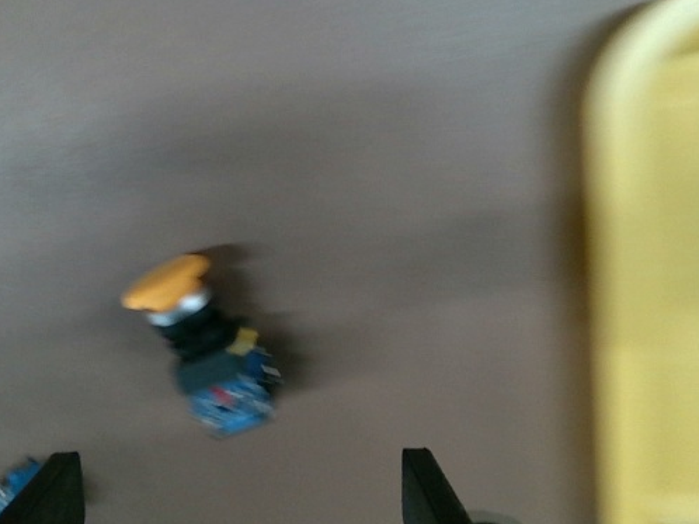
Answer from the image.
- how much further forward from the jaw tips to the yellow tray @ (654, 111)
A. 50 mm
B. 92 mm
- A
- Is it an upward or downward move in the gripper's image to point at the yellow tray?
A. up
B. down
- A
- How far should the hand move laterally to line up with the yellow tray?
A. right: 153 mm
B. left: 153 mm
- A
